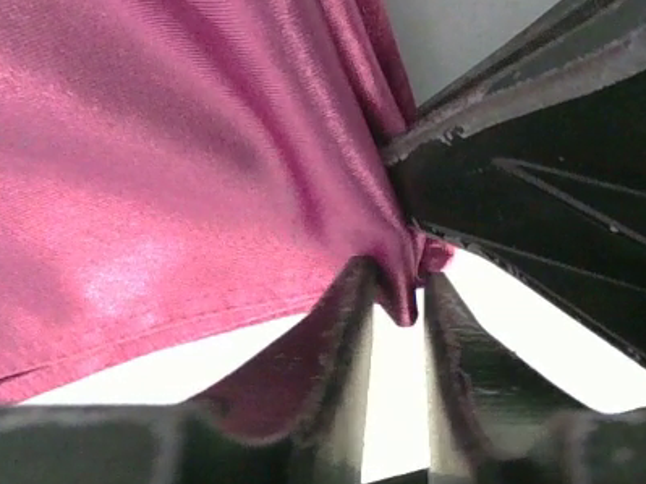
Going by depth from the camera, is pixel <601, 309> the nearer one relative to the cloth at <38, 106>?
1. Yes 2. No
1
